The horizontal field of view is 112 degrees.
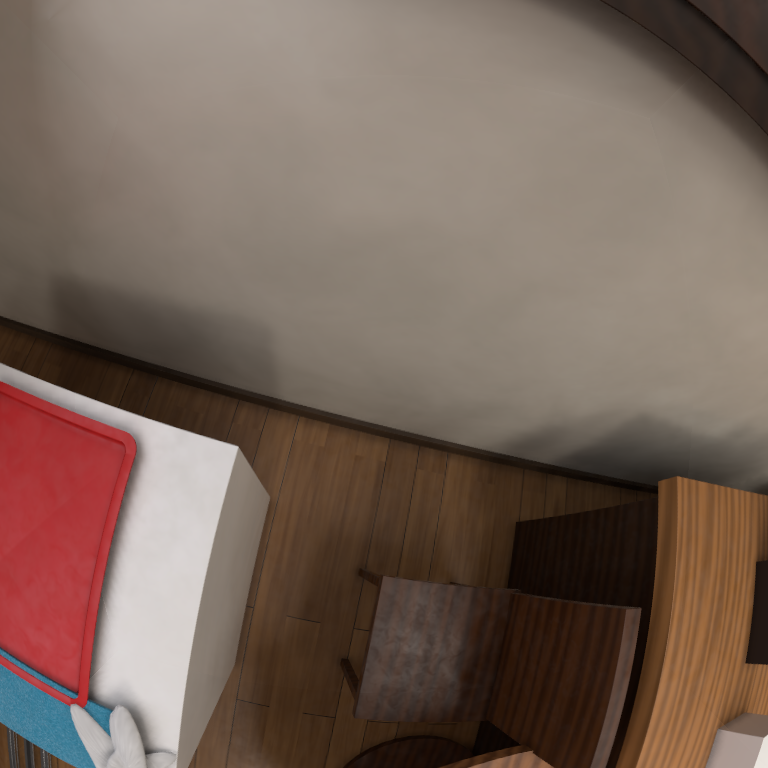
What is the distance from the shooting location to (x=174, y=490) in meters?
0.568

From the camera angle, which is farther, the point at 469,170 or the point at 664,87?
the point at 469,170

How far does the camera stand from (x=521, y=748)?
62.9cm

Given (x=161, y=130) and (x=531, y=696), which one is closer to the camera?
(x=161, y=130)

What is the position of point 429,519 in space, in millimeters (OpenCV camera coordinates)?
(186, 554, 1538)

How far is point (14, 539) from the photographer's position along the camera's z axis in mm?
441

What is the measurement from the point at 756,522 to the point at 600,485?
97.3 cm

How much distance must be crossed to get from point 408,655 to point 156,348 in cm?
131.1

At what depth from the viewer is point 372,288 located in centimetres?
78.0

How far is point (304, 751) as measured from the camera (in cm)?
104.9

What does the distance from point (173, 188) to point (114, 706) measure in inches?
36.39

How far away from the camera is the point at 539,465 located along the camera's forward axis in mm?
1639

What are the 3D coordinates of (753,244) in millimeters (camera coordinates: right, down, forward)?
(613, -231, 417)

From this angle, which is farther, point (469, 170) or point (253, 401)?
point (253, 401)

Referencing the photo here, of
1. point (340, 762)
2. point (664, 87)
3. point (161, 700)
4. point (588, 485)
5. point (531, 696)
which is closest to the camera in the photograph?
point (664, 87)

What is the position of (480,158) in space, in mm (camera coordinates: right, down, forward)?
(131, -307, 464)

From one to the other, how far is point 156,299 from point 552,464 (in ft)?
5.500

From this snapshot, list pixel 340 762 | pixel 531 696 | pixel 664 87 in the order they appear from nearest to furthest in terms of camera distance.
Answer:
1. pixel 664 87
2. pixel 531 696
3. pixel 340 762

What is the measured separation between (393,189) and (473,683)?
1.242 meters

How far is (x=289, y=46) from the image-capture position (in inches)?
13.58

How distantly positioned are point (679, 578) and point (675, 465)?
955mm

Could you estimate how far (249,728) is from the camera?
41.20 inches

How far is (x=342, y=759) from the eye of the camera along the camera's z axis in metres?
1.061
